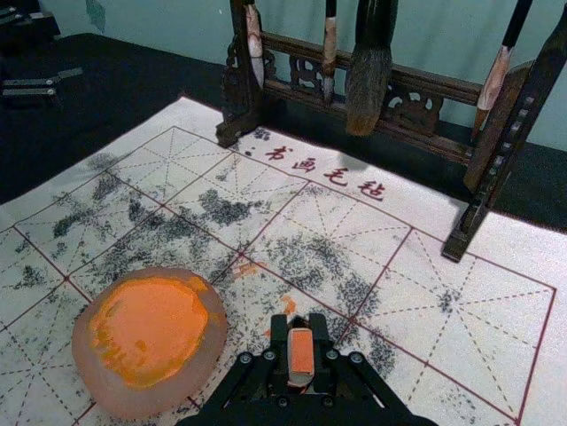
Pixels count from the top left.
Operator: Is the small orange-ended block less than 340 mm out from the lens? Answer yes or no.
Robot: Yes.
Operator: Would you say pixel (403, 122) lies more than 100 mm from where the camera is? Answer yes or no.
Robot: Yes.
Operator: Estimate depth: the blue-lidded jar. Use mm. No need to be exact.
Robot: No blue-lidded jar in view.
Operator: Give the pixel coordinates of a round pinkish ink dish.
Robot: (201, 360)
